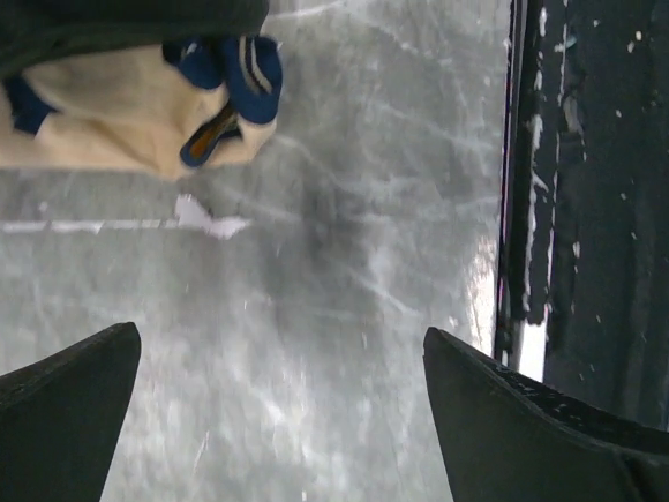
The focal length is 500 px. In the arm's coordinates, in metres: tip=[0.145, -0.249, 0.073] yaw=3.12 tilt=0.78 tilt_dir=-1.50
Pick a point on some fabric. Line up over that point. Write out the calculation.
Fabric: at (163, 110)
Going straight down, the gripper lands at: (299, 305)
Gap right in the picture: about -0.052 m
Gap up in the picture: about 0.077 m
Picture right, in the arm's axes = (cos(yaw), sin(yaw)) = (cos(3.12), sin(3.12)) = (-1.000, 0.022)
Picture up, in the arm's axes = (-sin(yaw), cos(yaw)) = (-0.022, -1.000)
Move = gap right * picture right + gap up * picture up = -0.052 * (-1.000, 0.022) + 0.077 * (-0.022, -1.000) = (0.050, -0.078) m
Target = tip + move = (0.145, -0.249) + (0.050, -0.078) = (0.195, -0.327) m
Distance to move = sqrt(0.050^2 + (-0.078)^2) = 0.093 m
Lined up before the move (within 0.02 m)? 0.093 >= 0.02, so no
